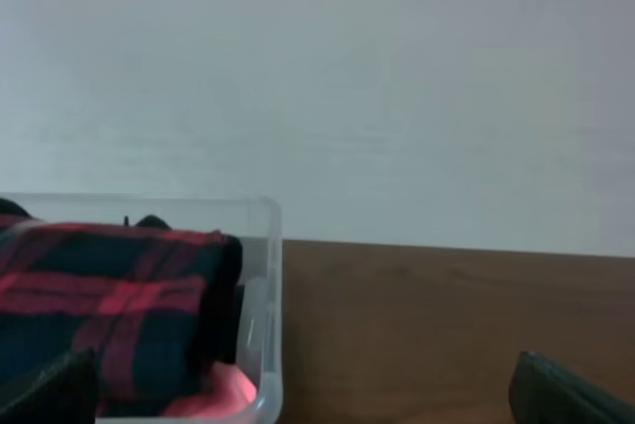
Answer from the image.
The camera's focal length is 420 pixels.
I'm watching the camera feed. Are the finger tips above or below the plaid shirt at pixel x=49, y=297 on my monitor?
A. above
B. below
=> B
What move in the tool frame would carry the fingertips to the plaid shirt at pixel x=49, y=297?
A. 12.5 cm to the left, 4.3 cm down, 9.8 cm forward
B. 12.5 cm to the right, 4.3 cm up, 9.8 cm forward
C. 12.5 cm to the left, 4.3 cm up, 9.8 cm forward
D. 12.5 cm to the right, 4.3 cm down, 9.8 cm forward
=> A
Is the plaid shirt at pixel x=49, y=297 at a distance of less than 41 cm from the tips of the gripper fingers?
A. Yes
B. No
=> A
